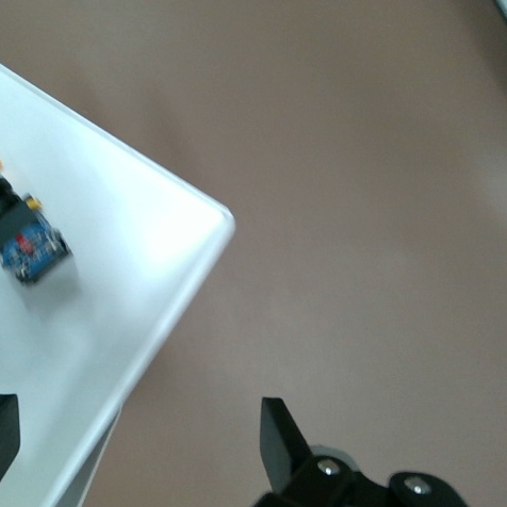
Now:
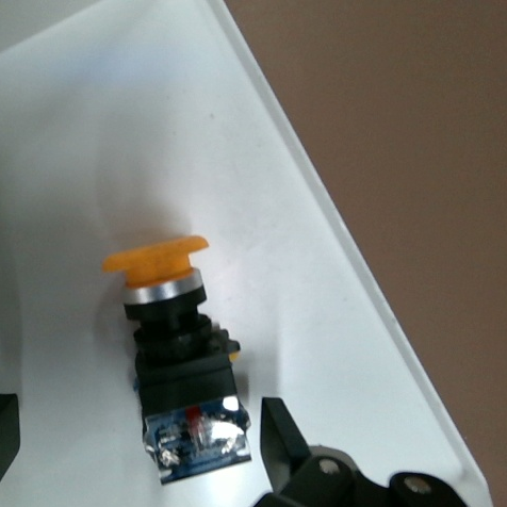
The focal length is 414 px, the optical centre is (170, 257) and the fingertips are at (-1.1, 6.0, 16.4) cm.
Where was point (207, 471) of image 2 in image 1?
[43, 266]
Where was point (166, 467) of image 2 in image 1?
[22, 276]
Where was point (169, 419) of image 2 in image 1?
[10, 247]
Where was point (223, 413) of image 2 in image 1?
[35, 231]
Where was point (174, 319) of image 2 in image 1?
out of view
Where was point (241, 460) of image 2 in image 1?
[64, 253]
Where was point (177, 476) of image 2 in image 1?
[30, 278]
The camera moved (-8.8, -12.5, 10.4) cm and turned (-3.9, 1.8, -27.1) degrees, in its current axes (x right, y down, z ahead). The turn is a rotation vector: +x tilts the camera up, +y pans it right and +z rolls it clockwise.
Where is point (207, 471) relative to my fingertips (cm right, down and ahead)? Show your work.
Match in image 1: (43, 266)
Lens distortion: small
Without the rotation = (43, 266) rotated by (3.9, -1.8, 27.1) degrees = (45, 176)
Shift in y = 176 - 471 = -295 px
Pixels from centre = 176 - 257 = -81 px
Depth = (focal length × move down - pixels from centre × move ahead) / shift = (414 × (-12.5) - (-81) × 10.4) / (-295) = (-5175 - (-842.4)) / (-295) = -4332.6 / (-295) = 14.7 cm
Right of the camera = (x - centre x) × depth / focal length = (207 - 170) × 14.7 / 414 = 1.3 cm
Down from the camera = (y - centre y) × depth / focal length = (471 - 257) × 14.7 / 414 = 7.6 cm
Offset = (right, down, depth) - fingertips = (1.3, 7.6, 14.7) - (-1.1, 6.0, 16.4) = (2.4, 1.6, -1.7) cm
Between the fingers? maybe
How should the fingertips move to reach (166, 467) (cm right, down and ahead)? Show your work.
Match in image 1: (22, 276)
Lens distortion: small
Without the rotation = (22, 276) rotated by (3.9, -1.8, 27.1) degrees = (21, 175)
Shift in y = 175 - 467 = -292 px
Pixels from centre = 175 - 257 = -82 px
Depth = (focal length × move down - pixels from centre × move ahead) / shift = (414 × (-12.5) - (-82) × 10.4) / (-292) = (-5175 - (-852.8)) / (-292) = -4322.2 / (-292) = 14.8 cm
Right of the camera = (x - centre x) × depth / focal length = (166 - 170) × 14.8 / 414 = -0.1 cm
Down from the camera = (y - centre y) × depth / focal length = (467 - 257) × 14.8 / 414 = 7.5 cm
Offset = (right, down, depth) - fingertips = (-0.1, 7.5, 14.8) - (-1.1, 6.0, 16.4) = (1.0, 1.5, -1.6) cm
Between the fingers? maybe
